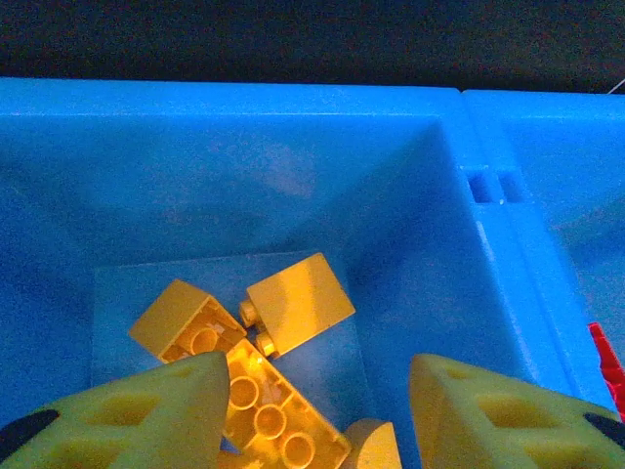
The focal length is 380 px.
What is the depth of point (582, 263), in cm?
22.7
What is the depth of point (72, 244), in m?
0.152
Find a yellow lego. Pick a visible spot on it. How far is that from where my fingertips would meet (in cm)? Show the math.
Where the fingertips would meet: at (317, 373), depth ≈ 9.3 cm
Yellow lego: at (298, 302), depth ≈ 16.6 cm
Forward = object depth - fingertip depth = 16.6 - 9.3 = 7.3 cm
Right of the fingertips ≈ -0.7 cm
Down from the fingertips ≈ -0.5 cm
Total distance = sqrt(forward^2 + right^2 + down^2) = sqrt(7.3^2 + (-0.7)^2 + (-0.5)^2) = 7.4 cm
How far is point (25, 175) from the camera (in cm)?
10.7
